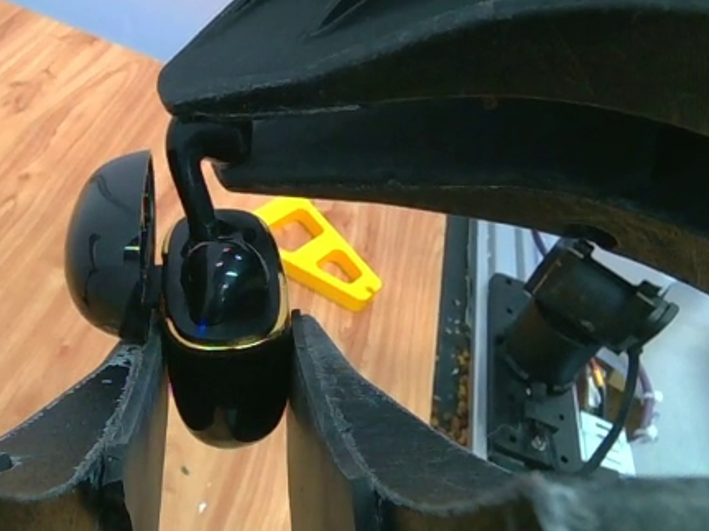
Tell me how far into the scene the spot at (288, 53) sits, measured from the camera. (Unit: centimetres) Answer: Depth: 12.8 cm.
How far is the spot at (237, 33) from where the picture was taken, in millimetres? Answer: The depth is 138 mm.
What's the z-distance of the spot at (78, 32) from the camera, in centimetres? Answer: It's about 74.7 cm away.
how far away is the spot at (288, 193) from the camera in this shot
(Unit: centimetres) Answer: Its depth is about 15.2 cm.
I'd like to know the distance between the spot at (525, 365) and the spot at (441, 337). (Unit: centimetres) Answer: Roughly 7.0 cm.
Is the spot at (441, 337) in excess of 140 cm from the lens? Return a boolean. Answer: False
